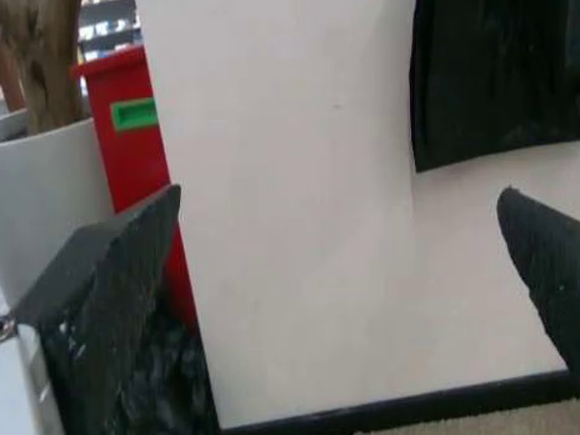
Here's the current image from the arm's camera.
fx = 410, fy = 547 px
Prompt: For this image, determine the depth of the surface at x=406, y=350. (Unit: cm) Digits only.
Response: 75.1

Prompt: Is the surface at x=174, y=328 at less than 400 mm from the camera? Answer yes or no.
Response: no

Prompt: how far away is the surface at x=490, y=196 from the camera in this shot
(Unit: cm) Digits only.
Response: 65.5

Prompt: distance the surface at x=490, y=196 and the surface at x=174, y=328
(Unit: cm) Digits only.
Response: 58.7

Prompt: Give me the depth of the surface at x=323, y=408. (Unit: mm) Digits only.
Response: 791

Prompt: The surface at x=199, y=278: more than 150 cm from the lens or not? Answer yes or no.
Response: no

